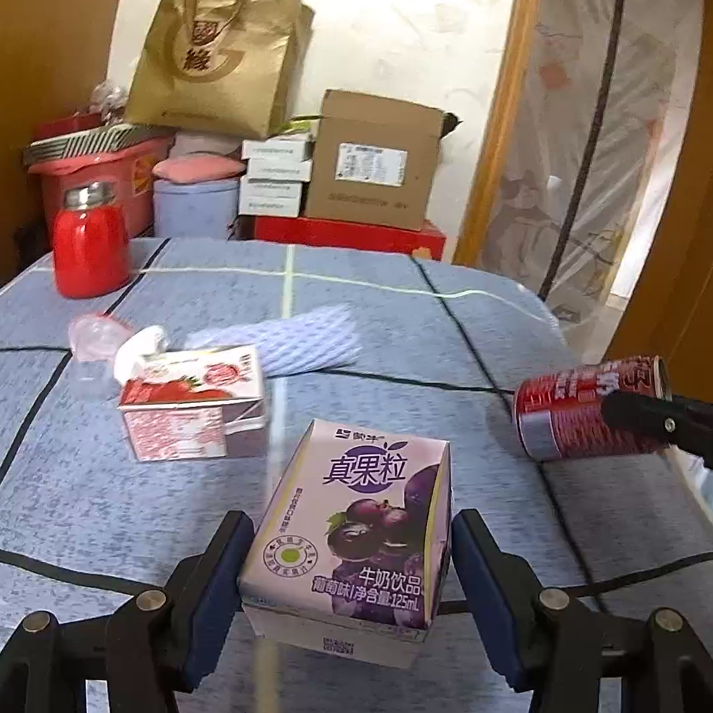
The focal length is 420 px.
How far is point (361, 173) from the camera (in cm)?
70.6
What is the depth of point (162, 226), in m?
0.725
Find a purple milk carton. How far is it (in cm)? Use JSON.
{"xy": [345, 566], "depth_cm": 10.2}
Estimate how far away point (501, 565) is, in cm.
8.8
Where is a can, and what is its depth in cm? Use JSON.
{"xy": [555, 407], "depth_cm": 20.2}
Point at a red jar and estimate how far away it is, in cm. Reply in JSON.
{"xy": [90, 249], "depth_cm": 30.0}
